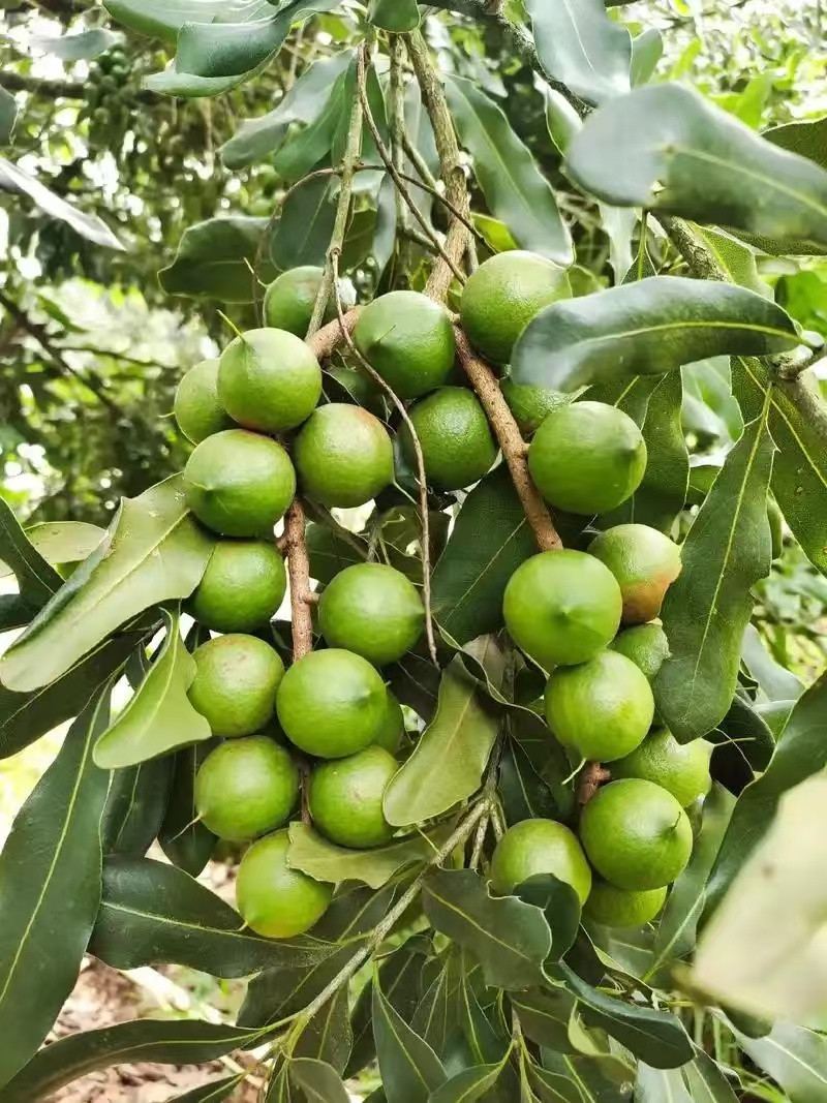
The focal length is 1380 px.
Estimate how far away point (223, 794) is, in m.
0.342
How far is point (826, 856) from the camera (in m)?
0.241
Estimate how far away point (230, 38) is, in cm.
37.6
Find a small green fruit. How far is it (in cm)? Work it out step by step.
Pixel: (588, 458)
Edge pixels: (531, 472), (645, 442)
Size in pixels = √((645 - 531)² + (472 - 442)²) = 118 px
Physical size ≈ 3.0 cm
Distance = focal length · physical size / size in pixels = 1380 · 3.0 / 118 = 35.1 cm
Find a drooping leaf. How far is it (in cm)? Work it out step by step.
Pixel: (715, 590)
Edge pixels: (680, 740), (762, 416)
Size in pixels = √((762 - 680)² + (740 - 416)²) = 334 px
Physical size ≈ 8.9 cm
Distance = focal length · physical size / size in pixels = 1380 · 8.9 / 334 = 36.8 cm
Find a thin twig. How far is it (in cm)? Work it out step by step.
Pixel: (419, 472)
Edge pixels: (336, 257), (435, 664)
Size in pixels = √((435 - 336)² + (664 - 257)²) = 419 px
Physical size ≈ 11.2 cm
Distance = focal length · physical size / size in pixels = 1380 · 11.2 / 419 = 36.9 cm
